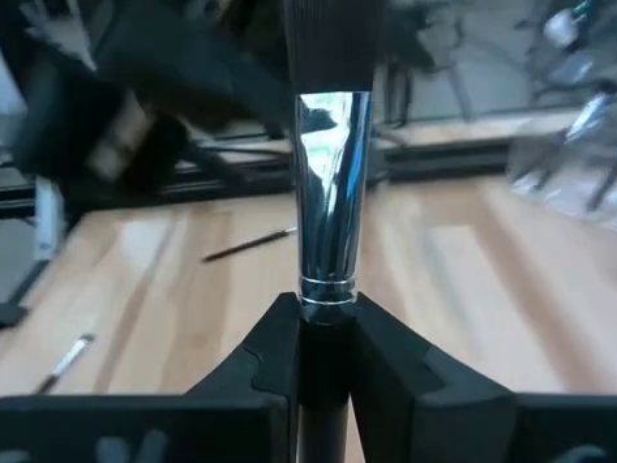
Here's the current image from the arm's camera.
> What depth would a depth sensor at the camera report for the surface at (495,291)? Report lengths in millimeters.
It's 397 mm away.
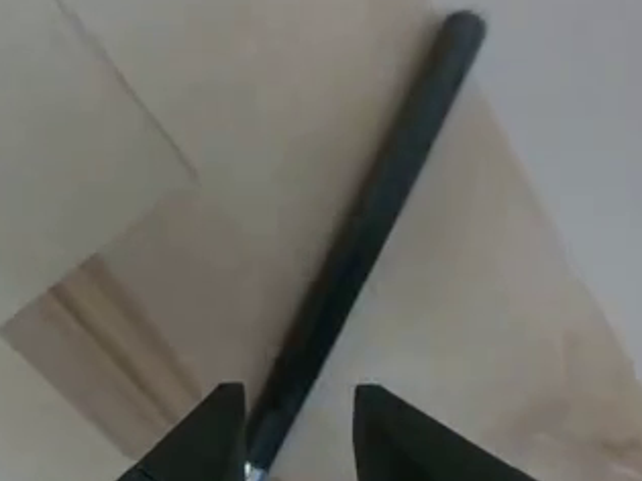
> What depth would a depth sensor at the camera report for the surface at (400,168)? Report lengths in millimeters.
It's 107 mm away.
